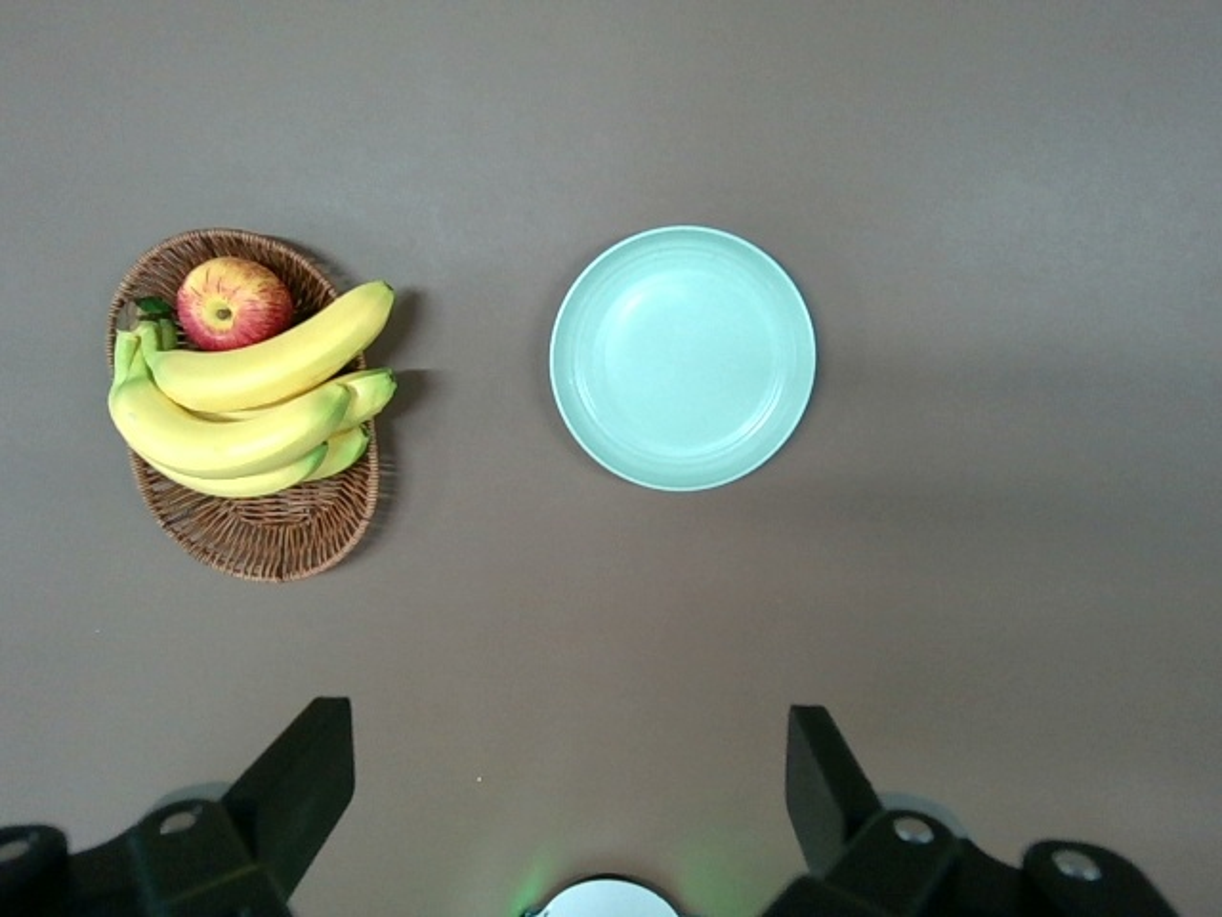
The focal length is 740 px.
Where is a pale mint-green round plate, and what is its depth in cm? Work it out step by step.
Position in the image: (684, 333)
Opposite edges: (550, 358), (814, 358)
Apparent size = 814 − 550 = 264 px
Actual size ≈ 19.8 cm
Distance from the camera = focal length × actual size / apparent size = 740 × 19.8 / 264 = 55.5 cm
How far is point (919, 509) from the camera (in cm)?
59.9
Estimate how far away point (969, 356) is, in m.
0.567
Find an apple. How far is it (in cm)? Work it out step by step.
Position in the image: (235, 304)
Opposite edges: (177, 315), (287, 287)
Apparent size = √((287 − 177)² + (315 − 287)²) = 114 px
Actual size ≈ 7.6 cm
Distance from the camera = focal length × actual size / apparent size = 740 × 7.6 / 114 = 49.3 cm
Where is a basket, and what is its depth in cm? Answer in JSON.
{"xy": [287, 535], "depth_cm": 62.0}
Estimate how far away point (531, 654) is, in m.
0.649
